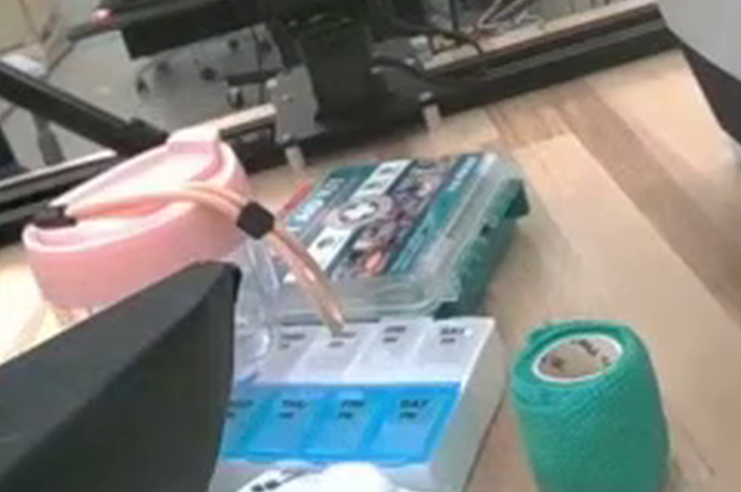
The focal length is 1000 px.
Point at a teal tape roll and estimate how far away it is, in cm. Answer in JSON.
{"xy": [582, 373], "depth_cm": 35.0}
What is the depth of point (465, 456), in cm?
37.1
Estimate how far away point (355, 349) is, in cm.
41.8
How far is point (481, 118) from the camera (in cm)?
74.7
